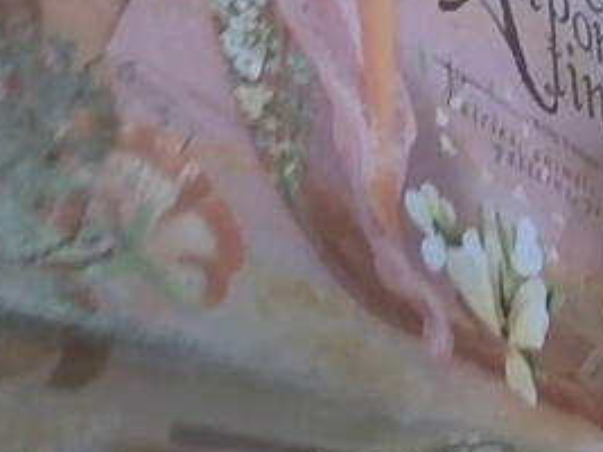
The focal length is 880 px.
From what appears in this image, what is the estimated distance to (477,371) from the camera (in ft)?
0.40

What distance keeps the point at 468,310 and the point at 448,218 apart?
1.4cm

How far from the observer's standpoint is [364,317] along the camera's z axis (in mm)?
107

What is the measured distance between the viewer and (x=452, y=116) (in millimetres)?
135

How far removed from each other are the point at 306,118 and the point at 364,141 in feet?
0.04

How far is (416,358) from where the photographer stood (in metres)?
0.11

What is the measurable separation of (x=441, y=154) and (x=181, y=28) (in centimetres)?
4.7

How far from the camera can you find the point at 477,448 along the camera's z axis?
0.13 m

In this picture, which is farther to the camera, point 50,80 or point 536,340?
point 536,340

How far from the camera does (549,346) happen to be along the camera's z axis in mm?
137

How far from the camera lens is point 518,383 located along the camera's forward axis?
0.13 meters

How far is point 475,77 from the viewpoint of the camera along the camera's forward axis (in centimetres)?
14.3

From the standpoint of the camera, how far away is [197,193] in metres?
0.09

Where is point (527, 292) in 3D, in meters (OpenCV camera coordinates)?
(0.035, 0.011, 0.136)

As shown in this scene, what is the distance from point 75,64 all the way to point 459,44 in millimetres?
73

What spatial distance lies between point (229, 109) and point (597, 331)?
0.08 m

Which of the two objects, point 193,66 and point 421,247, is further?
point 421,247

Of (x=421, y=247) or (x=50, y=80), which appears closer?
(x=50, y=80)

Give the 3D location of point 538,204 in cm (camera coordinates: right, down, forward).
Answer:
(3.9, -0.3, 14.6)

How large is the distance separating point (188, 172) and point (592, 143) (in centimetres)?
10.0

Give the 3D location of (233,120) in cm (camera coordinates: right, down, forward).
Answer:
(-0.7, -1.1, 10.0)
